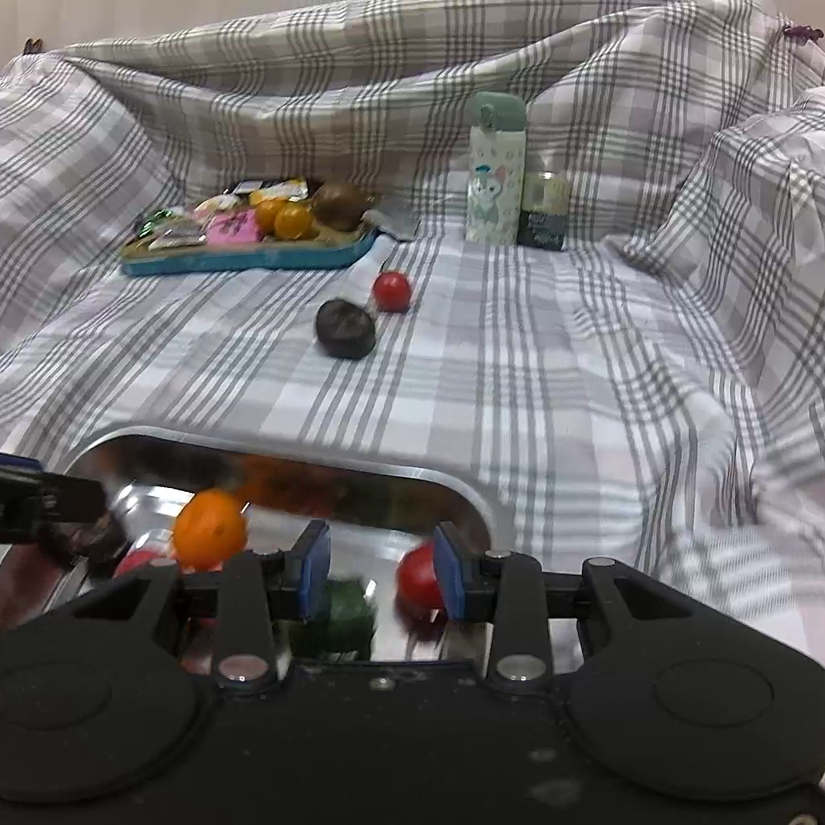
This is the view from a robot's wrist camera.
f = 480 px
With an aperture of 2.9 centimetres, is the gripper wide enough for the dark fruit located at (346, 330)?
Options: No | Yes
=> No
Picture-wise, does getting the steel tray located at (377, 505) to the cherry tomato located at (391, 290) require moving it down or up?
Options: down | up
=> up
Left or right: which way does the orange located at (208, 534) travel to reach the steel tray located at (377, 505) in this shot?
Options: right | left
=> right
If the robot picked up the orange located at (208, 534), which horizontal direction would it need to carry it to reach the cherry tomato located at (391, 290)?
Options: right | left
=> right
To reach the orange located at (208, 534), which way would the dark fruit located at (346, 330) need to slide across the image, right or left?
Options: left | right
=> left
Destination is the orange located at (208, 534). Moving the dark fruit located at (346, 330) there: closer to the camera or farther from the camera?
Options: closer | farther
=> closer
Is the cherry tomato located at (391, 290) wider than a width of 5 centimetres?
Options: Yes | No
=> No
